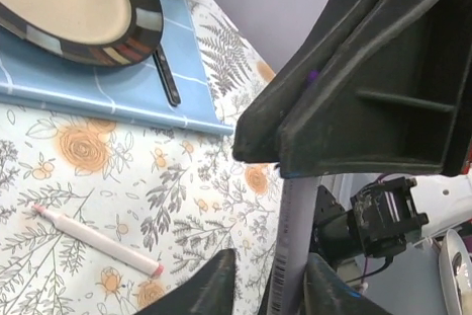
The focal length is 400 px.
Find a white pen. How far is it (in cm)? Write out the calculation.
Position in the image: (76, 230)
Edges: (33, 208), (161, 272)
Span in the image = √((161 − 33)² + (272 − 208)²) = 143 px
Real span ≈ 11.0 cm
Depth = focal length × real span ÷ span in the image = 400 × 11.0 ÷ 143 = 30.8 cm
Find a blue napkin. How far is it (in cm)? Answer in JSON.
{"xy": [2, 68], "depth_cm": 30.1}
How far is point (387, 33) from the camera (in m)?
0.114
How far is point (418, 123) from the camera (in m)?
0.146
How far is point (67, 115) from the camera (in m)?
0.340
